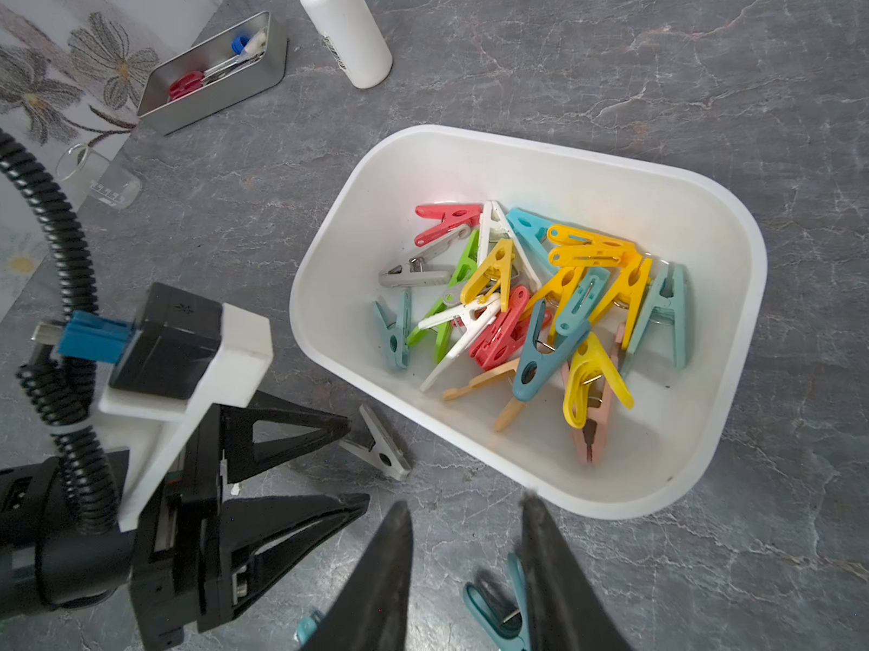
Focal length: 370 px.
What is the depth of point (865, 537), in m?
0.171
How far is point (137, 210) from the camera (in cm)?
45.4
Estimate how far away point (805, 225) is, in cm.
21.9
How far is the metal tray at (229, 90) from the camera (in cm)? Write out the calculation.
Physical size ≈ 21.7 cm
Edge pixels: (137, 113), (287, 39)
Apparent size = √((287 − 137)² + (113 − 39)²) = 167 px
Distance from the camera = focal length × physical size ÷ apparent size = 370 × 21.7 ÷ 167 = 48.1 cm
